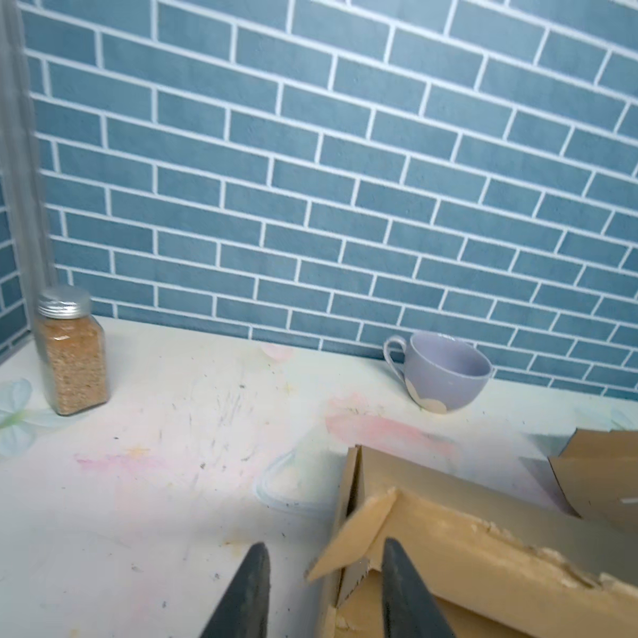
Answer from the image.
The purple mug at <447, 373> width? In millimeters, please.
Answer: 138 mm
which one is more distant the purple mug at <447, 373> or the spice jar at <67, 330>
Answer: The purple mug
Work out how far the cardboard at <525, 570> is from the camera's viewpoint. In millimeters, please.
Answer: 152 mm
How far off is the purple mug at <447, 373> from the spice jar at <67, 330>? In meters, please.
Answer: 0.428 m
